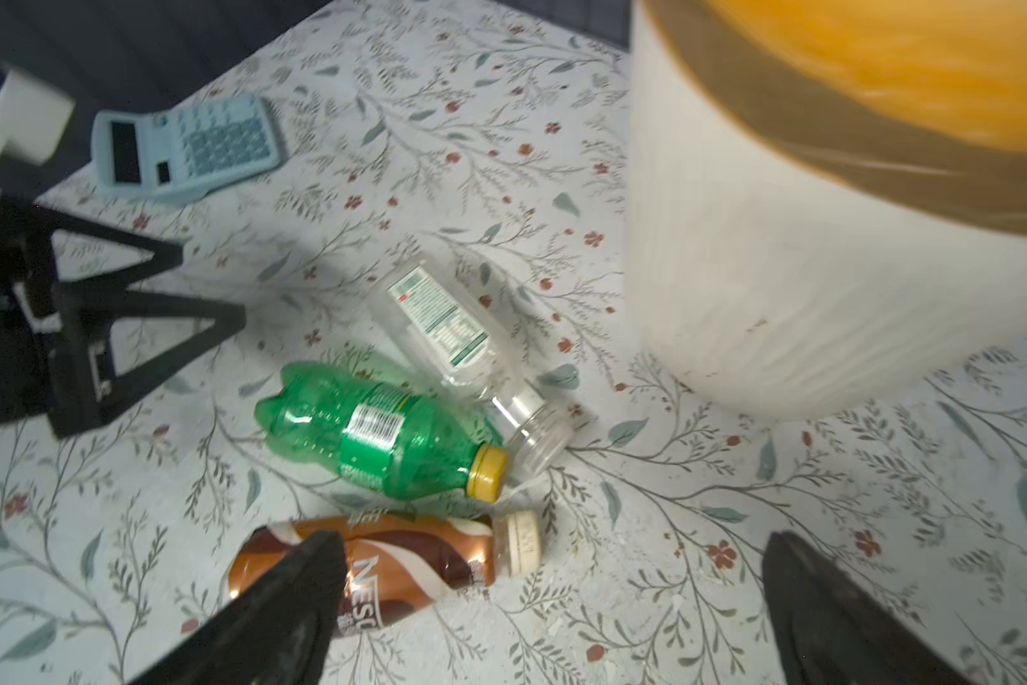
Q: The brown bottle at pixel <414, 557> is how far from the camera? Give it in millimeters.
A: approx. 232 millimeters
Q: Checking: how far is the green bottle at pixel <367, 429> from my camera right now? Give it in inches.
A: approx. 9.9 inches
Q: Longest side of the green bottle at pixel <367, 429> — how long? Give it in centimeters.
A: approx. 15.1 centimeters
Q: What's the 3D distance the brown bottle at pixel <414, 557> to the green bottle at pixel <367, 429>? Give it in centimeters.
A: approx. 7.1 centimeters
